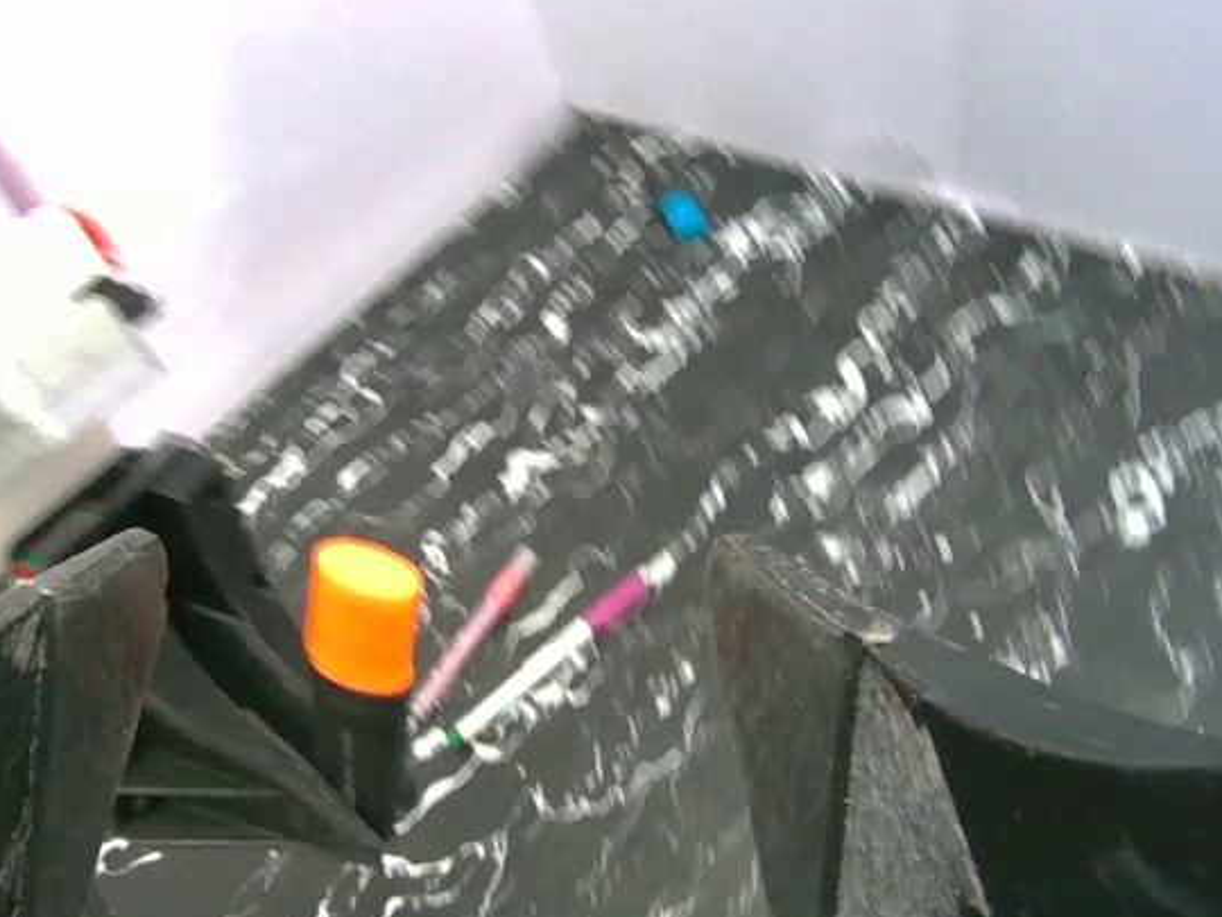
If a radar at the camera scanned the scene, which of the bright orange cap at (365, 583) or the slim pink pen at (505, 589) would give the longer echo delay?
The slim pink pen
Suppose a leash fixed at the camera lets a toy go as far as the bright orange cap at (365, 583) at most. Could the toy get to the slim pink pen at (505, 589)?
No
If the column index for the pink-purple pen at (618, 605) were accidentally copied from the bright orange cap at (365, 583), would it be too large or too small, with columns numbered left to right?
Too small
